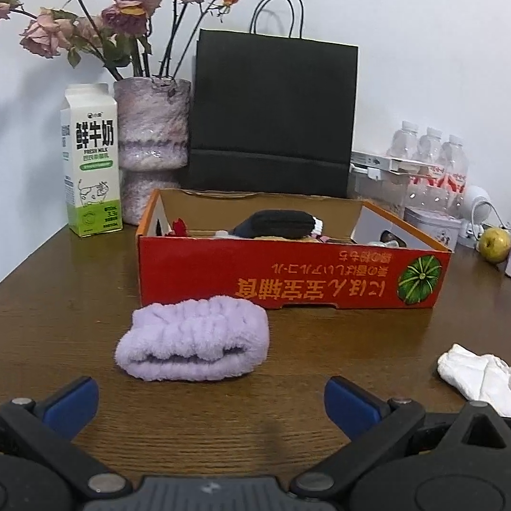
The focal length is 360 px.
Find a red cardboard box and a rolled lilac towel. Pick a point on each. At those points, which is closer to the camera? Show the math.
Red cardboard box: at (290, 270), depth ≈ 31.3 cm
Rolled lilac towel: at (193, 341), depth ≈ 22.0 cm
Compare the depths: 22.0 < 31.3
Closer: rolled lilac towel
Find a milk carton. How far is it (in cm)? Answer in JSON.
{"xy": [93, 161], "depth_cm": 46.7}
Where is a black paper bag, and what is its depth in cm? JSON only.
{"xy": [273, 118], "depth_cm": 48.9}
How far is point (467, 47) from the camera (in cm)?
47.3
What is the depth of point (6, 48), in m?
0.499
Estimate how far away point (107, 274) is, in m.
0.394
